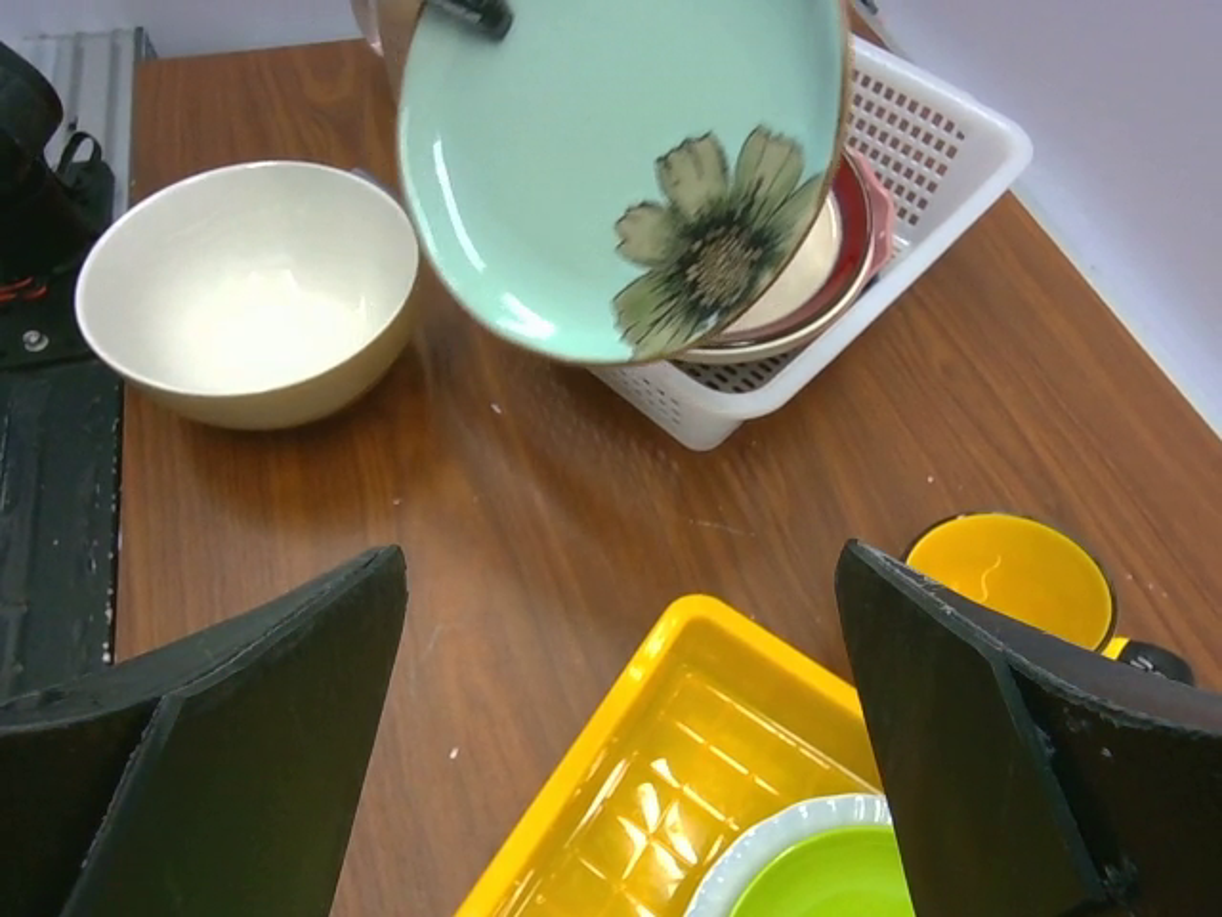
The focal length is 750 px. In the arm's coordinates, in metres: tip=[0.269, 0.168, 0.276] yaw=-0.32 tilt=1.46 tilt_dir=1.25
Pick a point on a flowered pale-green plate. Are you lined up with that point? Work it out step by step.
Flowered pale-green plate: at (617, 167)
Spot straight below the gripper: (589, 772)
Gap right in the image ≈ 0.001 m
Gap up in the image ≈ 0.208 m
Image right, in the arm's axes = (cos(yaw), sin(yaw)) = (cos(-0.32), sin(-0.32)) = (0.949, -0.315)
Image up, in the arm's axes = (-sin(yaw), cos(yaw)) = (0.315, 0.949)
Move = gap right · image right + gap up · image up = 0.001 · (0.949, -0.315) + 0.208 · (0.315, 0.949) = (0.066, 0.197) m
Target = tip + move = (0.269, 0.168) + (0.066, 0.197) = (0.335, 0.365) m
Length of the move = √(0.066² + 0.197²) = 0.208 m
Lined up (within 0.02 m)? 0.208 ≥ 0.02, so no
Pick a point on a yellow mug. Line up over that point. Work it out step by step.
Yellow mug: at (1007, 562)
Spot straight below the gripper: (589, 772)
Gap right in the image ≈ 0.196 m
Gap up in the image ≈ 0.092 m
Image right, in the arm's axes = (cos(yaw), sin(yaw)) = (cos(-0.32), sin(-0.32)) = (0.949, -0.315)
Image up, in the arm's axes = (-sin(yaw), cos(yaw)) = (0.315, 0.949)
Move = gap right · image right + gap up · image up = 0.196 · (0.949, -0.315) + 0.092 · (0.315, 0.949) = (0.215, 0.026) m
Target = tip + move = (0.269, 0.168) + (0.215, 0.026) = (0.484, 0.194) m
Length of the move = √(0.215² + 0.026²) = 0.217 m
Already lined up (within 0.02 m)? 0.217 ≥ 0.02, so no
